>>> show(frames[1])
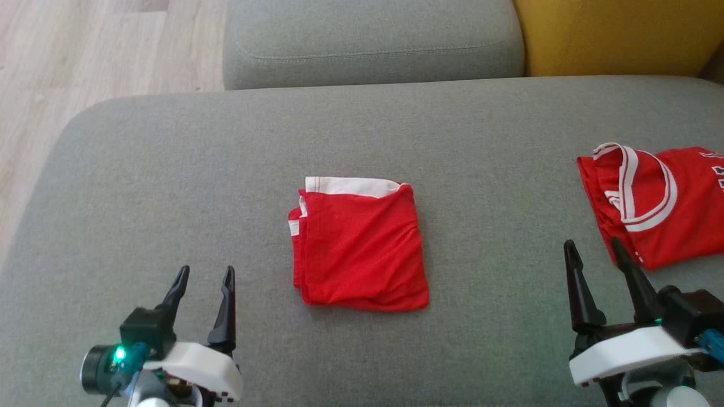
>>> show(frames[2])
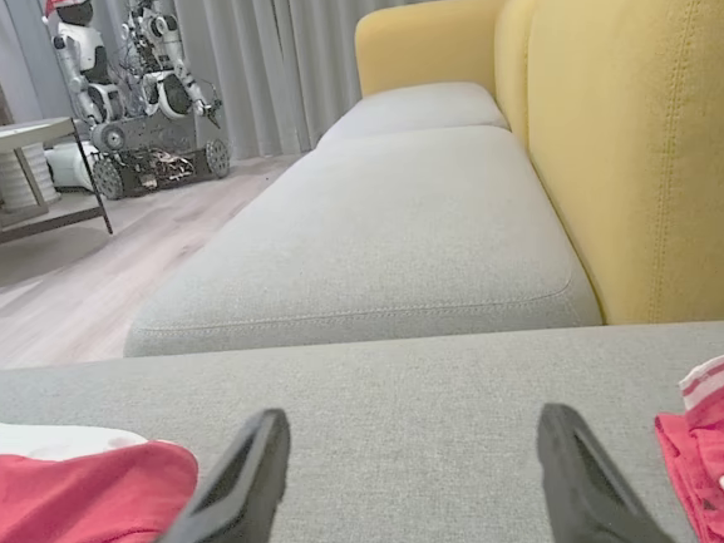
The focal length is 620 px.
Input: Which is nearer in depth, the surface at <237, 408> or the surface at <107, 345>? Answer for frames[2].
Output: surface at <237, 408>
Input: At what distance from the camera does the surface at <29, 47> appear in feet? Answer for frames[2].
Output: 13.0
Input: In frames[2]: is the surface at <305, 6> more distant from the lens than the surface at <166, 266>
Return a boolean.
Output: true
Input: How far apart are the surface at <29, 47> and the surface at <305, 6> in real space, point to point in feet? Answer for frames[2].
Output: 5.4
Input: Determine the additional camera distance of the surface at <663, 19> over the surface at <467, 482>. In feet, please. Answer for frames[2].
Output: 0.8
